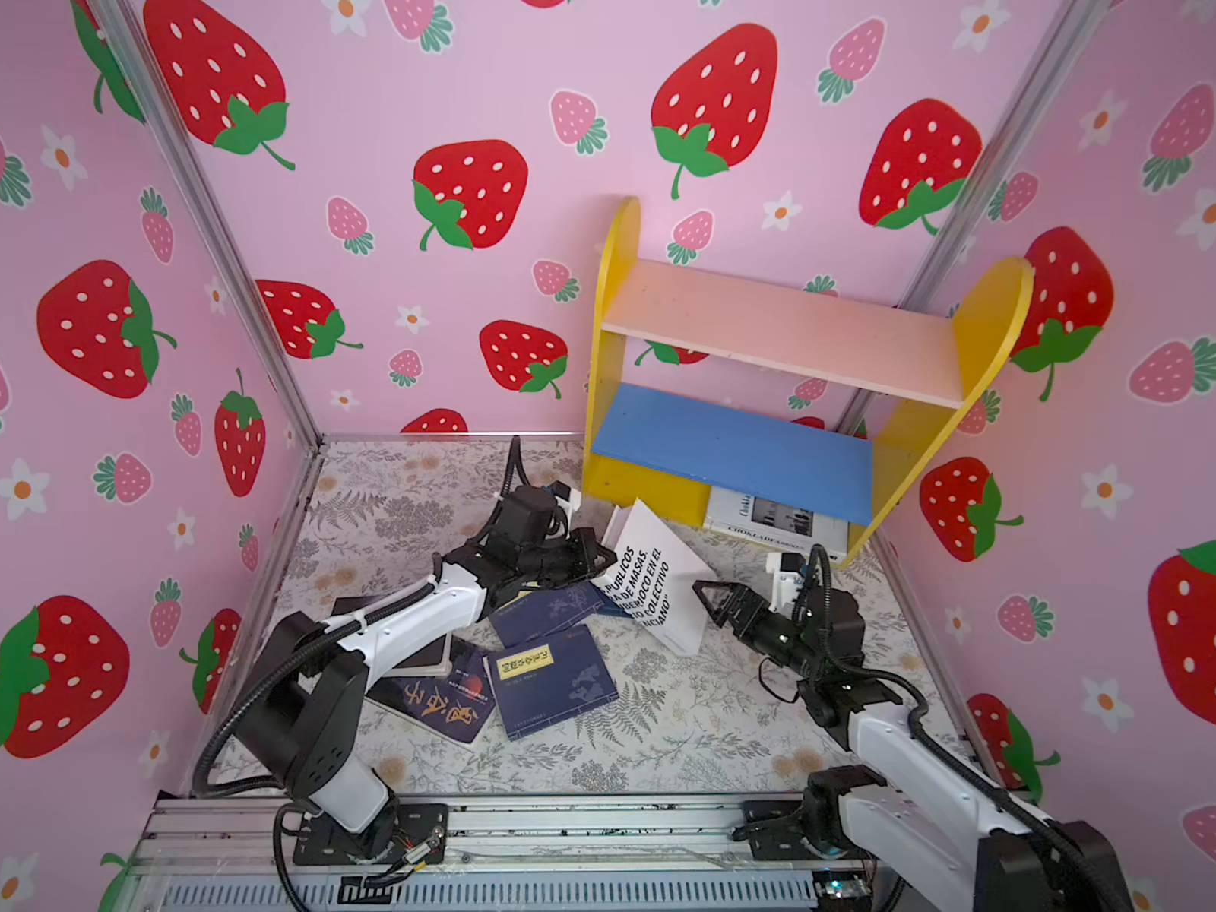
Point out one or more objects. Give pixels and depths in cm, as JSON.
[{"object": "dark book orange calligraphy", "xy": [463, 702], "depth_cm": 85.7}, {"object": "yellow pink blue bookshelf", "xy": [658, 448], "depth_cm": 103.8}]
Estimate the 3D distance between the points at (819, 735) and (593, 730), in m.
0.342
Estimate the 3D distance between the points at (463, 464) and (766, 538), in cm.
62.9
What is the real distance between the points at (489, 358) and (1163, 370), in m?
0.969
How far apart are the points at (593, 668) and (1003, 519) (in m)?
0.656
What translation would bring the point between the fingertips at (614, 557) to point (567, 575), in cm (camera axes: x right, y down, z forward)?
-7.3, 1.5, -8.0
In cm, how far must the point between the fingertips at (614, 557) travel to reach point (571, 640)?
18.6
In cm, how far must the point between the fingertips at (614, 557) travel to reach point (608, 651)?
19.2
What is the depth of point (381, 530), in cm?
108.6
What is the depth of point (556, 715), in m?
0.848
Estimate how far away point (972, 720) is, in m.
0.898
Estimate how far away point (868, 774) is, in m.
0.669
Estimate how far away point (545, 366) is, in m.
1.149
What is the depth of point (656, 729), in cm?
84.7
